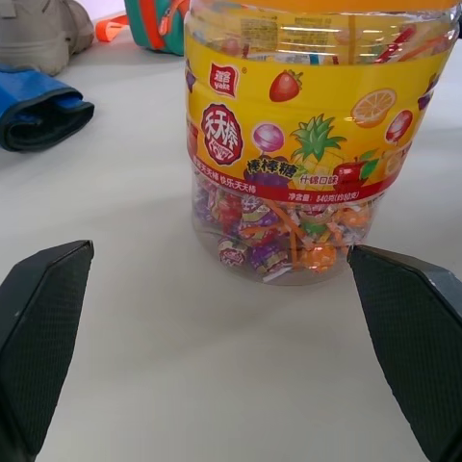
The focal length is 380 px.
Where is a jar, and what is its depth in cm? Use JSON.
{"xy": [311, 91], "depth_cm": 14.1}
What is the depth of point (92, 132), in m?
0.366
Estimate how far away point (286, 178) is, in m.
0.166
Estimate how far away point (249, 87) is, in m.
0.148
